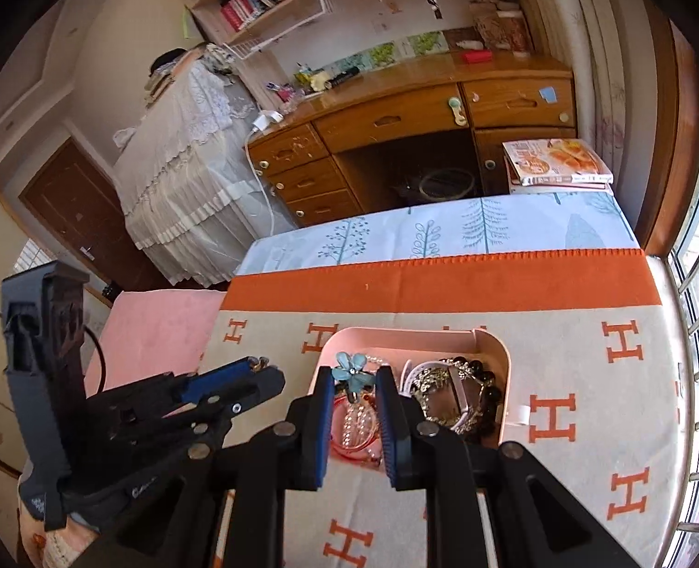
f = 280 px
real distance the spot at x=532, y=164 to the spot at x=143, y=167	194.5 cm
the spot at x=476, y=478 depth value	5.9 cm
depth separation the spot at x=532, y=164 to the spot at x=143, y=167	82.0 cm
